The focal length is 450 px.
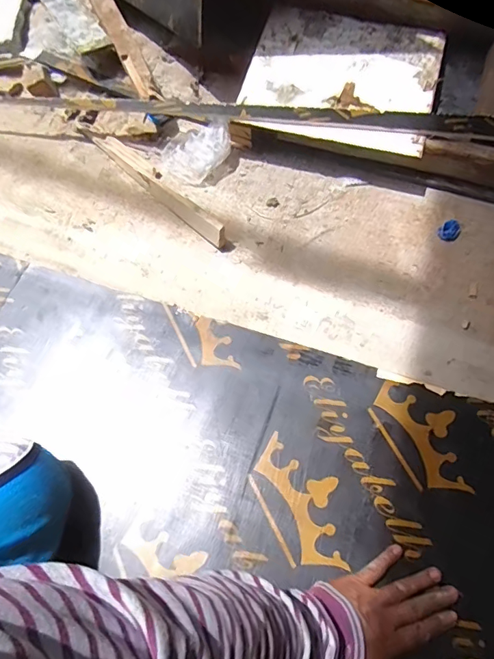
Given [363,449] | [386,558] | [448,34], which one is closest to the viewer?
[386,558]

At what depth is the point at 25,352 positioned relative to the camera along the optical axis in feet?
2.12

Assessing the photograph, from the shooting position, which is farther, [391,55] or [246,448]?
[391,55]

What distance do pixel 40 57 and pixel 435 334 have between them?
967mm

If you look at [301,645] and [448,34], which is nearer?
[301,645]

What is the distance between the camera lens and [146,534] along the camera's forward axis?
1.748 ft

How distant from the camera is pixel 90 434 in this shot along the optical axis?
1.957 ft

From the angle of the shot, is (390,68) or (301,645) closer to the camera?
(301,645)

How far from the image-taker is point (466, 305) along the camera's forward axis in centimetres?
72.3

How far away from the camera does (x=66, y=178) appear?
872 millimetres

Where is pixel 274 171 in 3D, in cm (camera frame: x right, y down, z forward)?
(5.2, -30.6, 87.5)

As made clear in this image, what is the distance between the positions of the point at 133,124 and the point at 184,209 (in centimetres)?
28.9

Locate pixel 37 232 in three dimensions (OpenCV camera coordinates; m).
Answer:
(-0.372, -0.173, 0.805)

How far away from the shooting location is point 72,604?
0.681 ft

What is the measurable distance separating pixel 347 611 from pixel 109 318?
475mm

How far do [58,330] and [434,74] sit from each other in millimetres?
817

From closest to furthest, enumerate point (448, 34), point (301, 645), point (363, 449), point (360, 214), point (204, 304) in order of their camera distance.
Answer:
1. point (301, 645)
2. point (363, 449)
3. point (204, 304)
4. point (360, 214)
5. point (448, 34)

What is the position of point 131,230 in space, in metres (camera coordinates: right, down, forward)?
(-0.207, -0.178, 0.813)

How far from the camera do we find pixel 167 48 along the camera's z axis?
1.00 meters

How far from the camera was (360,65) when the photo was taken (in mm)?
866

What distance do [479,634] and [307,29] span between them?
1030mm

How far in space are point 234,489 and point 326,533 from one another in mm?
120

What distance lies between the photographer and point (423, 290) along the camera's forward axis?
741 millimetres
